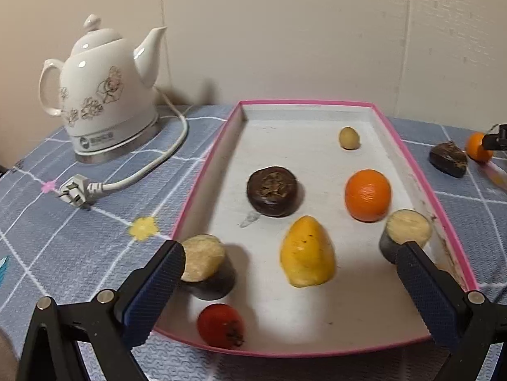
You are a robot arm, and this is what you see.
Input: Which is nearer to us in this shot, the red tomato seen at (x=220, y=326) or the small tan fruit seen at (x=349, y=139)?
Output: The closer one is the red tomato.
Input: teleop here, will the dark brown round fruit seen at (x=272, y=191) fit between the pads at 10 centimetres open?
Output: yes
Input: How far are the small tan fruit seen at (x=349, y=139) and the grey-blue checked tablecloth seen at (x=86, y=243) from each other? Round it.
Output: Somewhere around 29 centimetres.
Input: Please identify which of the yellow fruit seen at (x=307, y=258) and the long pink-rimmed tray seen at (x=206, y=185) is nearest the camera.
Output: Looks like the yellow fruit.
